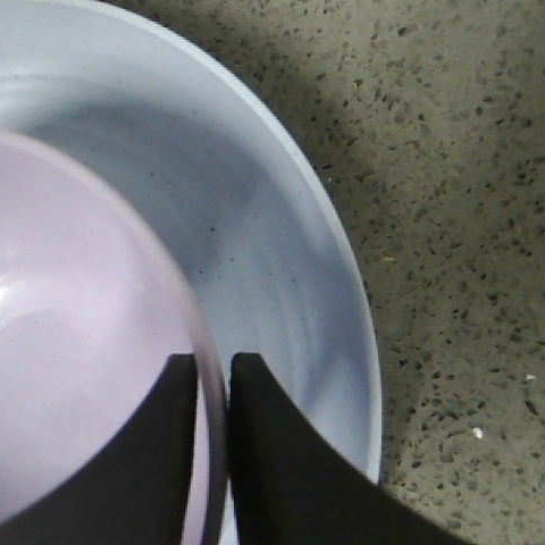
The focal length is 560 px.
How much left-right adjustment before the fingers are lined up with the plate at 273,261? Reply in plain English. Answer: Just about 1.5 cm right.
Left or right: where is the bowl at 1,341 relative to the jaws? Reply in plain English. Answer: Left, I think.
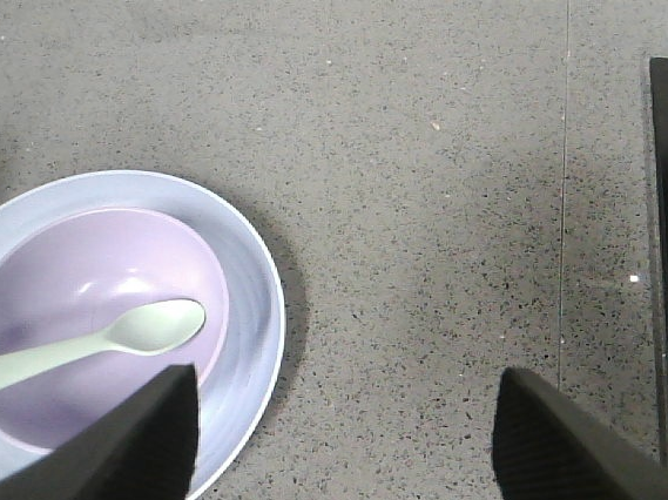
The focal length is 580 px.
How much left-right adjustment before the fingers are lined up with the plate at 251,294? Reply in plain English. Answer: Just about 5.7 cm left.
